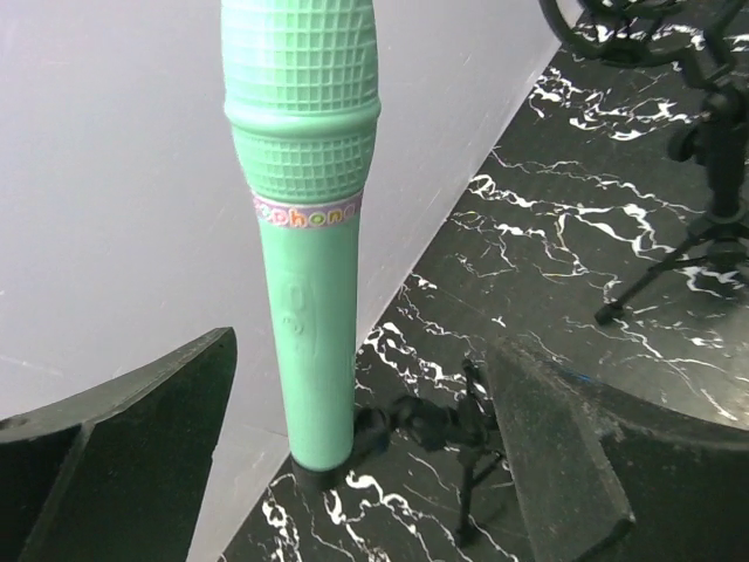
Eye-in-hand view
<question>In 'the microphone at 300,57 is ___ the camera than the tripod at 716,139', which phrase, closer to or farther from, would make the sentence wrong?</question>
<answer>farther from</answer>
<question>If the microphone at 300,57 and the tripod at 716,139 swapped places, which one would move rightward in the picture, the tripod at 716,139 or the microphone at 300,57?</question>
<answer>the microphone</answer>
<question>Which way should the gripper drift, right or left, to bump into the tripod at 716,139?</question>
<answer>right</answer>
<question>Suppose you list the objects from nearest to farthest relative to the camera. Is the tripod at 716,139 listed earlier than the microphone at 300,57?</question>
<answer>no</answer>
